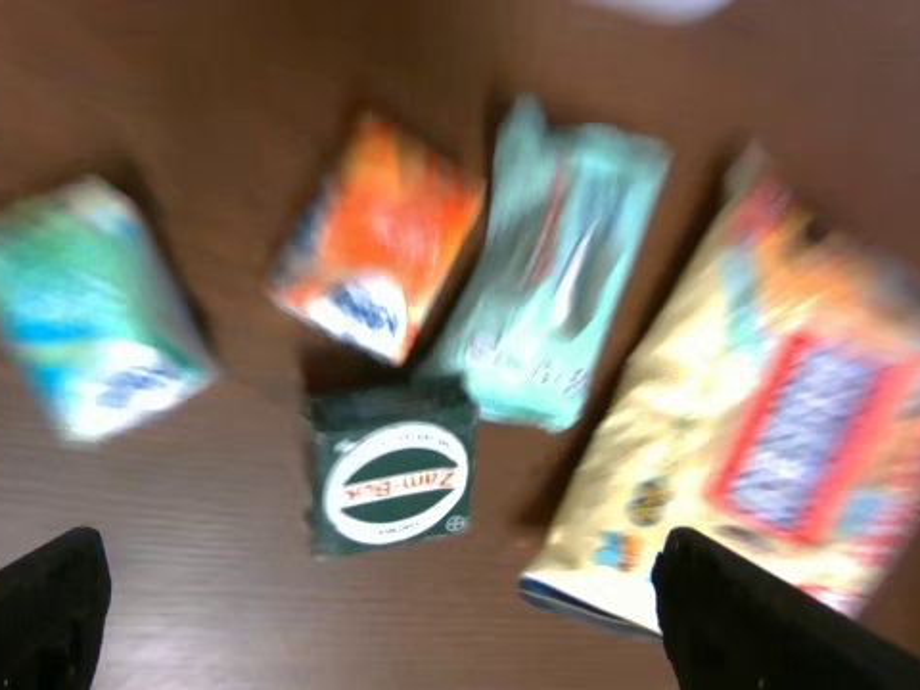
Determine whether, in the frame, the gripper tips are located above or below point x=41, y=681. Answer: Above.
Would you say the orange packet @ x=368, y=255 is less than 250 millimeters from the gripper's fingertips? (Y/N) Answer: Y.
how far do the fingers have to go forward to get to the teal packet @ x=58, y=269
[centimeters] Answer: 11.0 centimeters.
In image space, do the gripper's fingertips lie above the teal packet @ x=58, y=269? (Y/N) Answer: N.
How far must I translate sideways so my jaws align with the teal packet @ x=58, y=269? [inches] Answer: 3.8 inches to the left.
